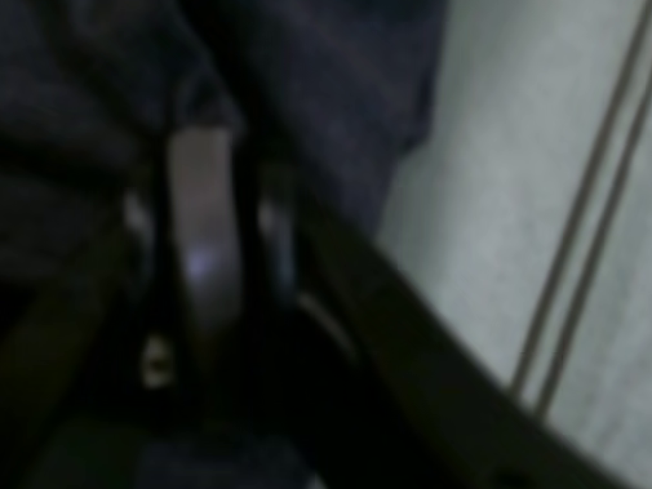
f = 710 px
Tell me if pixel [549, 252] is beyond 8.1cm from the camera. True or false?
true
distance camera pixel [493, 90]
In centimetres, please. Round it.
Pixel [493, 90] sits 17cm from the camera.
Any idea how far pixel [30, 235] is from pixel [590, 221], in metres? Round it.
Pixel [30, 235] and pixel [590, 221] are 0.12m apart.
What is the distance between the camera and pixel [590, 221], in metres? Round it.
The range from the camera to pixel [590, 221] is 0.17m.
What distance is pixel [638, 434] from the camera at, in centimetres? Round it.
Pixel [638, 434] sits 17cm from the camera.
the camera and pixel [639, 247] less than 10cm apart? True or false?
false
